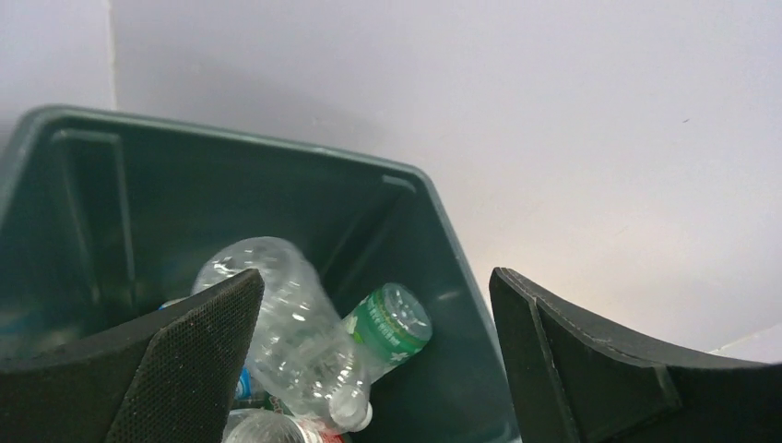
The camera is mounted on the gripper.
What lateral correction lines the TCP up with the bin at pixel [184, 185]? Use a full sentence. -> Seen from the wrist camera, the bin is offset from the fingertips by 6.6 inches to the left.
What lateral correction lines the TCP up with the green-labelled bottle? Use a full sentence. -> Seen from the wrist camera, the green-labelled bottle is offset from the fingertips by 0.3 inches to the right.
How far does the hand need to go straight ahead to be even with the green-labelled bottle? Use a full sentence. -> Only counting the approach direction, the green-labelled bottle is forward of the fingertip plane by 2.7 inches.
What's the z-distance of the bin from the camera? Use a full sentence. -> The camera is separated from the bin by 13.2 inches.
